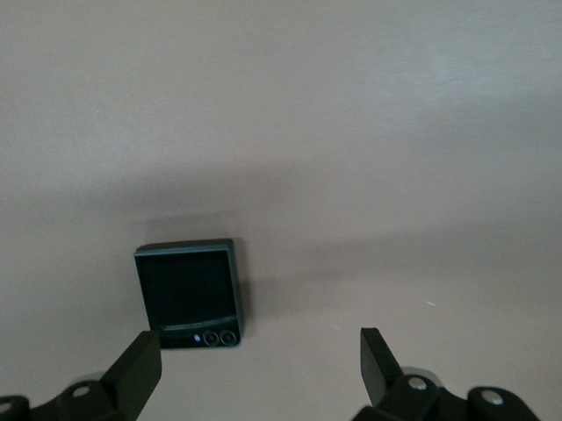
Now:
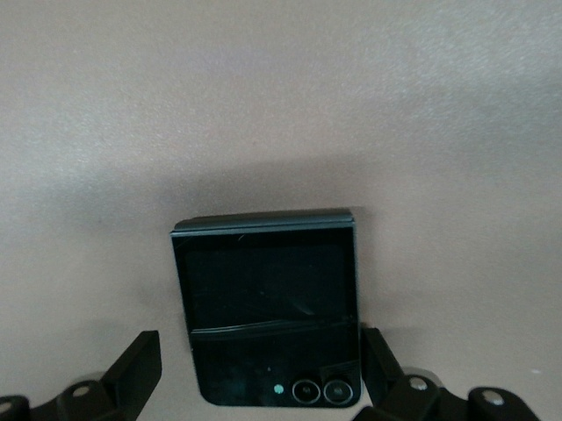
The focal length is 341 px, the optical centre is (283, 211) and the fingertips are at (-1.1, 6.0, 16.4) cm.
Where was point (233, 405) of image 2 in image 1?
[171, 347]
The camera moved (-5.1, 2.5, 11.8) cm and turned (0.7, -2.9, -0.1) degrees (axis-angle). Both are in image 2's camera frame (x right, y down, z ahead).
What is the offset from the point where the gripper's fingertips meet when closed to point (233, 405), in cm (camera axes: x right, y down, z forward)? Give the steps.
Same point in image 1: (171, 347)
Lens distortion: small
Corrected for the turn = (171, 347) rotated by (-0.7, 2.9, 0.1) degrees = (189, 350)
Parallax in y = 350 - 405 = -55 px
Pixels from centre = 350 - 211 = 139 px
Depth = (focal length × move down - pixels from centre × move ahead) / parallax = (341 × 2.5 - 139 × 11.8) / (-55) = (852.5 - 1640.2) / (-55) = -787.7 / (-55) = 14.3 cm
Right of the camera = (x - centre x) × depth / focal length = (233 - 283) × 14.3 / 341 = -2.1 cm
Down from the camera = (y - centre y) × depth / focal length = (405 - 211) × 14.3 / 341 = 8.1 cm
From the fingertips = (right, down, depth) - fingertips = (-2.1, 8.1, 14.3) - (-1.1, 6.0, 16.4) = (-1.0, 2.1, -2.1) cm
Would closing now pinch that exact spot? no
